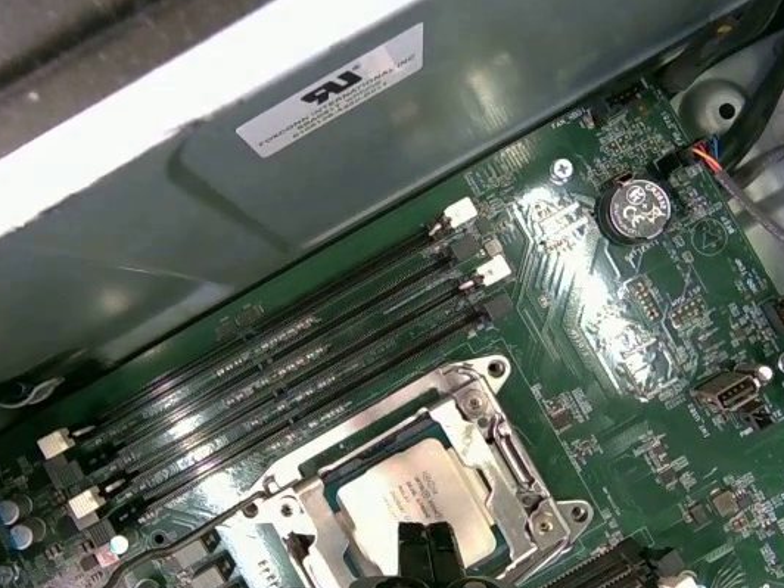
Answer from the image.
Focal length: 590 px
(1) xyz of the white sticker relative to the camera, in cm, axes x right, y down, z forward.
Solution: -0.8, -3.2, 8.5
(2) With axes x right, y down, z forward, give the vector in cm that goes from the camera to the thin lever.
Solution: -7.5, 7.9, 19.2
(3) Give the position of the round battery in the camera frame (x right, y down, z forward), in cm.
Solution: 8.1, -3.4, 18.9
